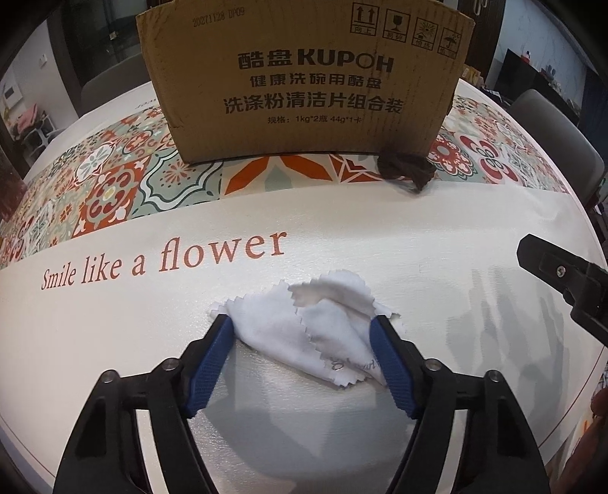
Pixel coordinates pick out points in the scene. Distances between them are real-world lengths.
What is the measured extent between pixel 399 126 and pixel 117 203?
267 millimetres

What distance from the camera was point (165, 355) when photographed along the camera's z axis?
0.11m

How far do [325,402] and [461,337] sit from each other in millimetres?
92

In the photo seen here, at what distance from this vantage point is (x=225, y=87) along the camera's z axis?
123 mm

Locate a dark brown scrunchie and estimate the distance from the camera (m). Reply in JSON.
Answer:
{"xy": [404, 167], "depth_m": 0.156}

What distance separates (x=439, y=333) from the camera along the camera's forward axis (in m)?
0.12

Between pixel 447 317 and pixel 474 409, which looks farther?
pixel 447 317

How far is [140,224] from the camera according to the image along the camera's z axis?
0.520 feet

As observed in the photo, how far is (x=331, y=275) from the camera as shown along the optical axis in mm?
121

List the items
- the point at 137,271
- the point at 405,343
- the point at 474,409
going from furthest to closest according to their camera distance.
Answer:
1. the point at 137,271
2. the point at 405,343
3. the point at 474,409

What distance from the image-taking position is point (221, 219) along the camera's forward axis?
15.8 cm

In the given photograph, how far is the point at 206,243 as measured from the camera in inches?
5.84

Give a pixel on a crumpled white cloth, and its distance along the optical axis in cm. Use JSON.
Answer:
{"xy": [315, 326], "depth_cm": 10.9}

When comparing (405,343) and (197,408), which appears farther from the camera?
(405,343)

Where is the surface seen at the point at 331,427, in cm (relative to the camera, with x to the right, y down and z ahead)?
(1.6, 8.6, 9.6)

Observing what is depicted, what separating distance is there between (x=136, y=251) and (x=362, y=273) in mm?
163

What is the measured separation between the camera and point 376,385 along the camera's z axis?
106mm

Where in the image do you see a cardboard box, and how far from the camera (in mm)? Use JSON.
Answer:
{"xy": [304, 76], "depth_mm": 122}

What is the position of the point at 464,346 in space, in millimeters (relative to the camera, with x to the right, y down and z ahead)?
(102, 55, 112)

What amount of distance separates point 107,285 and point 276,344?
140 millimetres
